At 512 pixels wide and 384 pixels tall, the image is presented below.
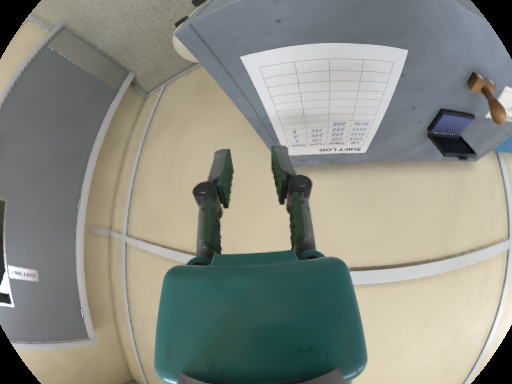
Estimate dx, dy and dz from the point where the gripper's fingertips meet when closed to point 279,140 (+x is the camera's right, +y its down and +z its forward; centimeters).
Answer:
(5.4, -9.3, 22.7)

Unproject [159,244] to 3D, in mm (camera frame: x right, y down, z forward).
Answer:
(-444, 242, 690)

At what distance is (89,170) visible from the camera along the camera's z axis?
723 mm

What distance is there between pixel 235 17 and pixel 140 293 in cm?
111.8

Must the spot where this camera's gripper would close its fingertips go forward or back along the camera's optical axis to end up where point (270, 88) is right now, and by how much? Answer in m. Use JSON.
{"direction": "forward", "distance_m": 0.081}

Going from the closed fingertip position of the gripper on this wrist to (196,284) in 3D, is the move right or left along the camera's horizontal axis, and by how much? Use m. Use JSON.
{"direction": "left", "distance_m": 0.017}

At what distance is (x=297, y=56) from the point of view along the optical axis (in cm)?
15.7

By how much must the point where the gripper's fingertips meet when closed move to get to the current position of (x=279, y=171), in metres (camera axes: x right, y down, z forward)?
(0.018, 0.005, -0.023)

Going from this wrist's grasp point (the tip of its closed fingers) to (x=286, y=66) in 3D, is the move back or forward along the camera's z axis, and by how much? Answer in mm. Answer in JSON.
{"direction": "forward", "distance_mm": 39}

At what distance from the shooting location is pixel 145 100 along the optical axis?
3.936 ft

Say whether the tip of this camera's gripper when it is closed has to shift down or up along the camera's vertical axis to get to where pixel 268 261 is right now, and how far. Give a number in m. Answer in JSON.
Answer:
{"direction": "down", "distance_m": 0.043}

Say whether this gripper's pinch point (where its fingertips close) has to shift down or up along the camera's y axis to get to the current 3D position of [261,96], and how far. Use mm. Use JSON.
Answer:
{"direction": "up", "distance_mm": 125}

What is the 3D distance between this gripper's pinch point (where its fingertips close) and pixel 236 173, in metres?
0.48

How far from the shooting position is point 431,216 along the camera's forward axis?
1.053ft

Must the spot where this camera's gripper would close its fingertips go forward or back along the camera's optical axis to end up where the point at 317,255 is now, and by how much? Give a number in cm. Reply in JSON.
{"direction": "back", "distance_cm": 6.7}

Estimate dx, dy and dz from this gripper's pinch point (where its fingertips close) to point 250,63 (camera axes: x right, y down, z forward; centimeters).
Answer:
(-0.4, -14.0, 3.8)

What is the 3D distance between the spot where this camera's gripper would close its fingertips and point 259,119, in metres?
0.19

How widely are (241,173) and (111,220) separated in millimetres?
1101

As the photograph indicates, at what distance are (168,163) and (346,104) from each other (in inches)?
31.73

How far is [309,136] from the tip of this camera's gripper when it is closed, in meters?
0.25
